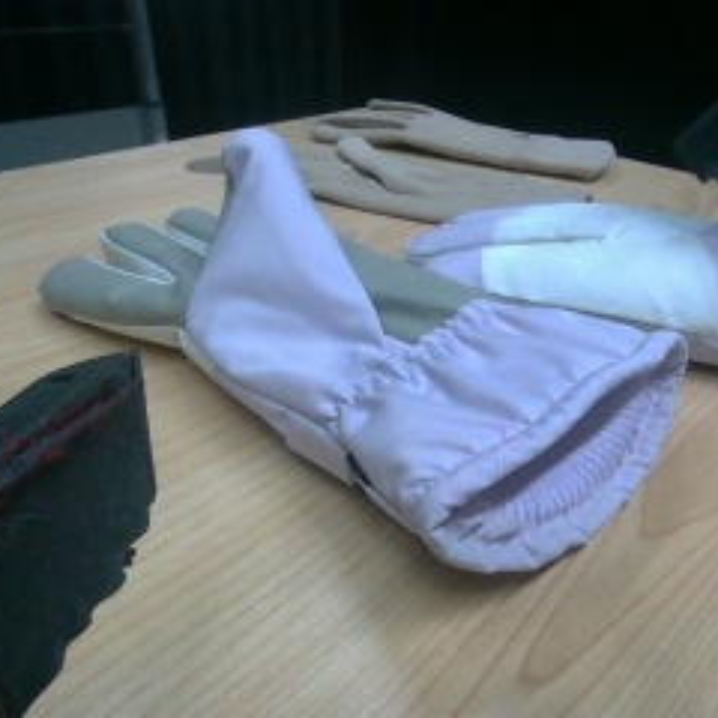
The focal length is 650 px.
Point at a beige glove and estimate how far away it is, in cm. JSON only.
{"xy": [396, 124], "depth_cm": 52.3}
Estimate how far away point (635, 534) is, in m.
0.178
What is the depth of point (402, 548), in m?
0.171
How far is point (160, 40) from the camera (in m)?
0.980
